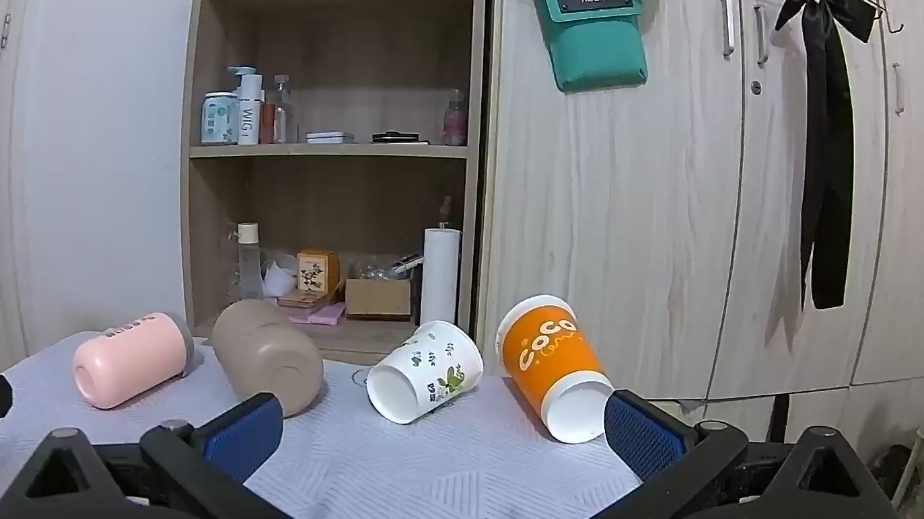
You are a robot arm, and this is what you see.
**Question:** the orange paper cup at (542, 349), width
(Unit: centimetres)
**Answer:** ~7 cm

**Question:** I want to know how far the pink bottle at (116, 364) is from the camera. (Unit: centimetres)
**Answer:** ~34 cm

**Question:** Give me the range from the camera to the orange paper cup at (542, 349). (Unit: centimetres)
**Answer:** ~40 cm

